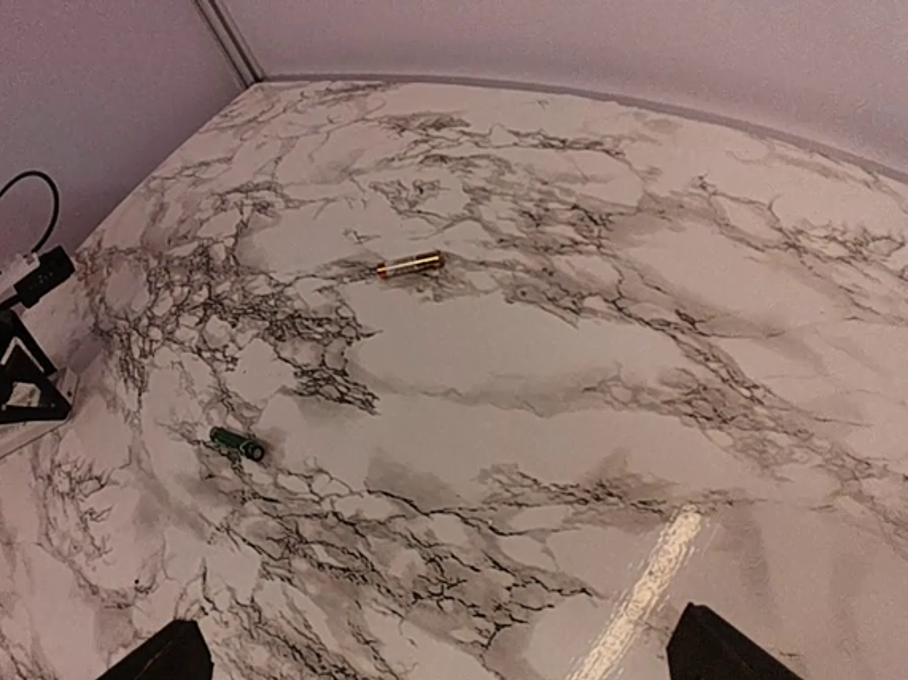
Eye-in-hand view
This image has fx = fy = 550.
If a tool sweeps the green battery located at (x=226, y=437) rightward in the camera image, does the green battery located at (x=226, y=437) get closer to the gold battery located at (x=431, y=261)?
yes
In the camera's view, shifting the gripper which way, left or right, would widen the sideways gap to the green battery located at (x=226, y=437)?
right
